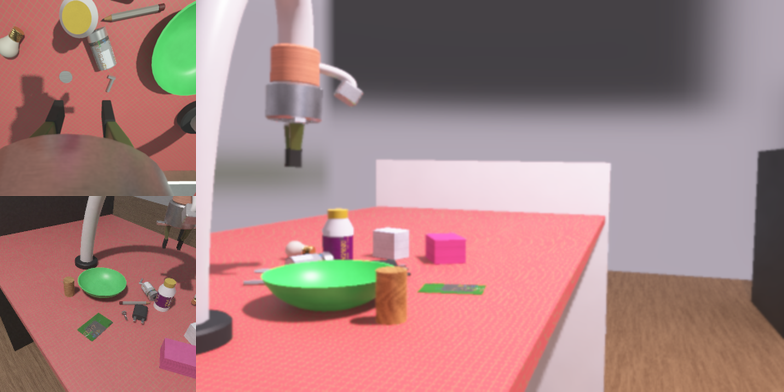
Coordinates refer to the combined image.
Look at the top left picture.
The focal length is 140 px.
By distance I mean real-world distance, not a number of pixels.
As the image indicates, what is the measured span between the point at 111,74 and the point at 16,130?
0.27 m

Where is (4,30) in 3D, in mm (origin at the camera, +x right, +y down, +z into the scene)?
(-154, -111, 226)

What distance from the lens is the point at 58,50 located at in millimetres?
248

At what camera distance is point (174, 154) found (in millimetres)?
418

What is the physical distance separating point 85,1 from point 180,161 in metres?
0.49

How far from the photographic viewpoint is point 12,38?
0.696 feet

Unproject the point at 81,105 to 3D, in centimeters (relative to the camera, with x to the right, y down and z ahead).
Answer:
(-3.7, 1.8, 31.2)

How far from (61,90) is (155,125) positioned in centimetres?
24.4

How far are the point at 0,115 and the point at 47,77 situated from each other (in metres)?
0.15

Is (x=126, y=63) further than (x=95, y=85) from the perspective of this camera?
No

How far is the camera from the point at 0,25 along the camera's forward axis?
0.22 m

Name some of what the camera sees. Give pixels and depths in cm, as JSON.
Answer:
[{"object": "battery", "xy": [101, 49], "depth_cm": 21.8}, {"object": "coin", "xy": [65, 77], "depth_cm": 27.2}, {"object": "bulb", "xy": [10, 43], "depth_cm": 21.3}, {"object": "bottle", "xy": [78, 17], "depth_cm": 14.2}, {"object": "bowl", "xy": [192, 49], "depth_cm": 25.5}, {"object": "pencil", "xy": [135, 12], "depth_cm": 21.6}]

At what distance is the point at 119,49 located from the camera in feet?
0.83

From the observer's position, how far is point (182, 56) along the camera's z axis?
0.26 m

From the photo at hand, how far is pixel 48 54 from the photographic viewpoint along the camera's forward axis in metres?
0.25

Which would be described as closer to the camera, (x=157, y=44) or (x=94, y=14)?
(x=94, y=14)

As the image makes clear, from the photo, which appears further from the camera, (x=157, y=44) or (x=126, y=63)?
(x=126, y=63)

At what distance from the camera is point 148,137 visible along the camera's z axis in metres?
0.37
